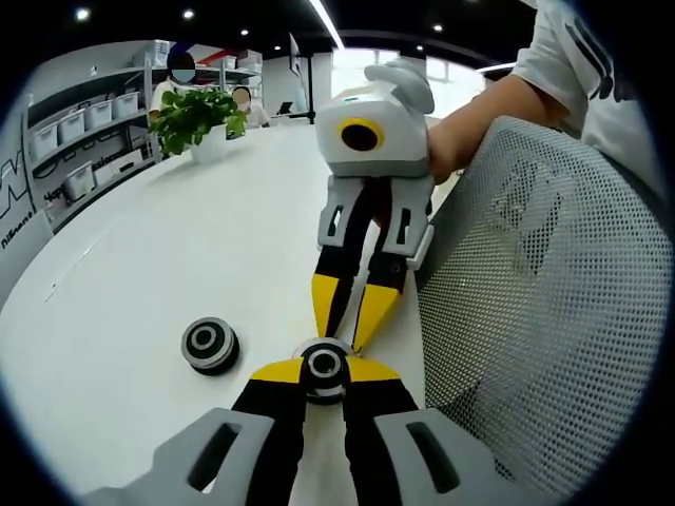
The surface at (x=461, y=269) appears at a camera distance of 0.188m.
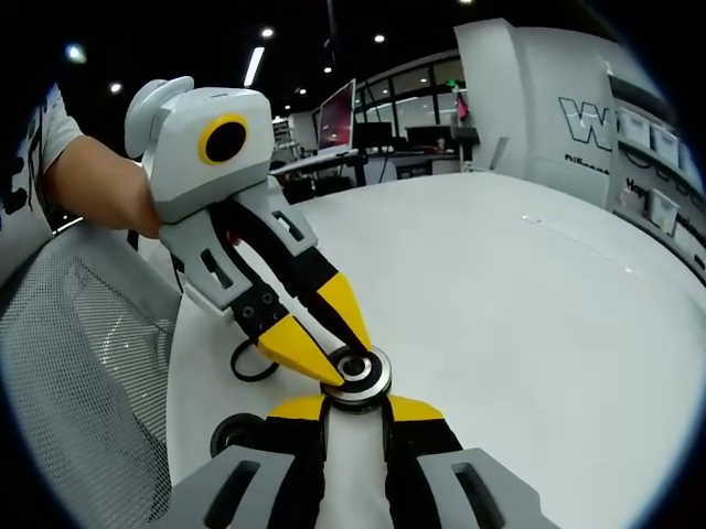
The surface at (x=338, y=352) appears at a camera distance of 0.137m.
